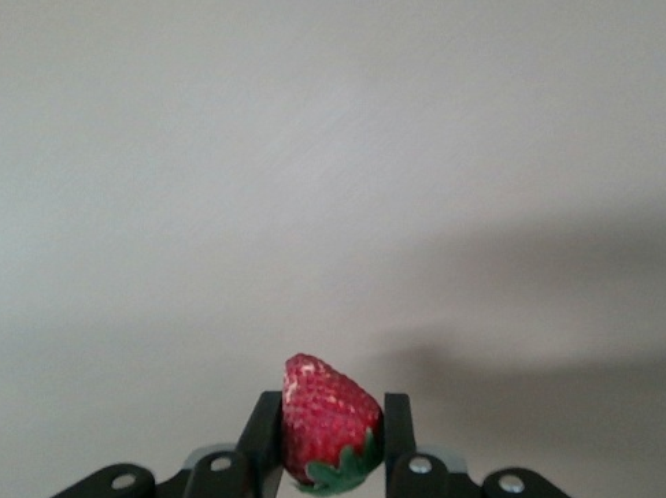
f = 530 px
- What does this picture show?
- A red strawberry with green leaves is held between two black gripper fingers in front of a plain grey surface with soft shadows.
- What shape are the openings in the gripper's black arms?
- Round or oval
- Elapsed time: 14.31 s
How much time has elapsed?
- The elapsed time is 14.31 s.
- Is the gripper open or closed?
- Closed around an object
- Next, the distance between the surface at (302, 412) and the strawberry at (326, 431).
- 0.8 cm
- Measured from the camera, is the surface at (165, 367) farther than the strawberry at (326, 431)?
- yes
